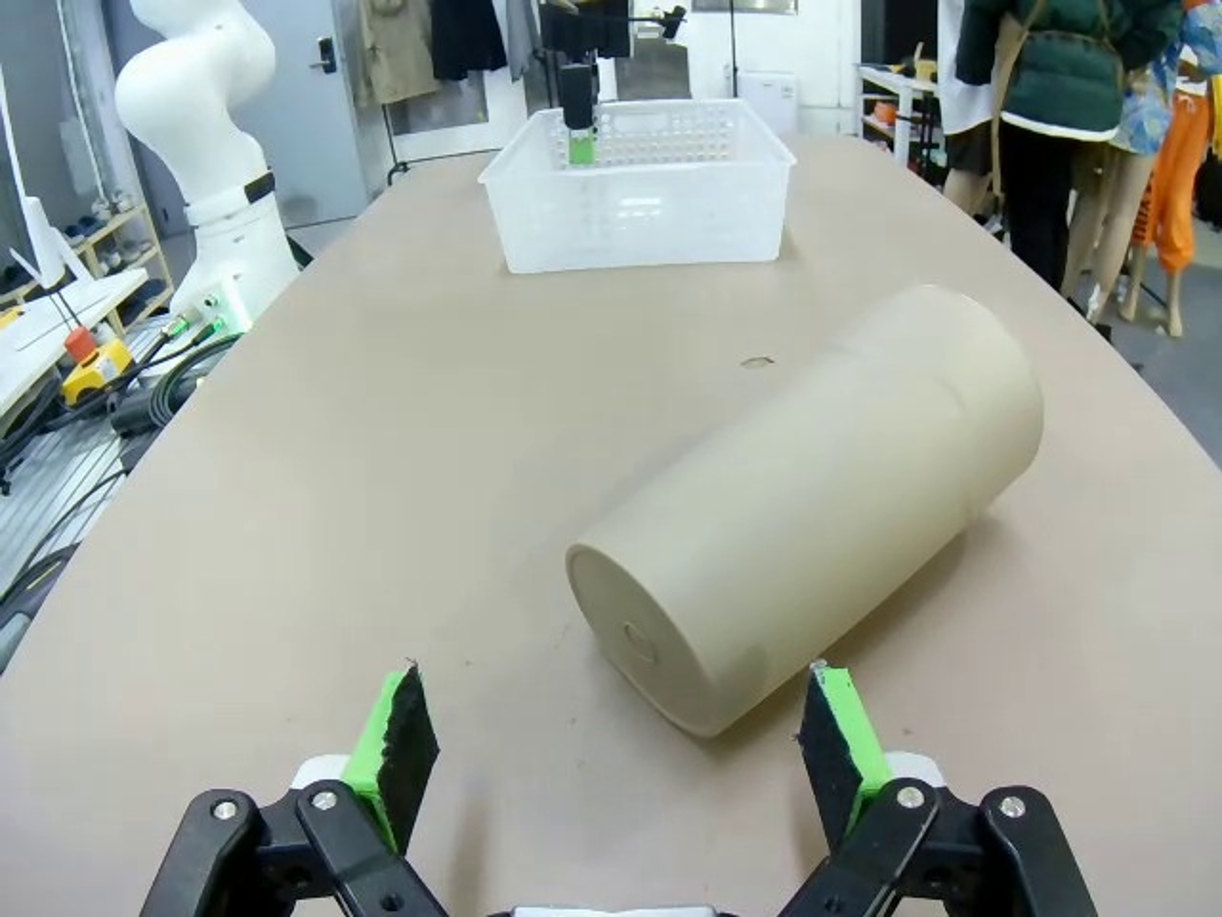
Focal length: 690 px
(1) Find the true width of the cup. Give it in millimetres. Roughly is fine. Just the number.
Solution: 66
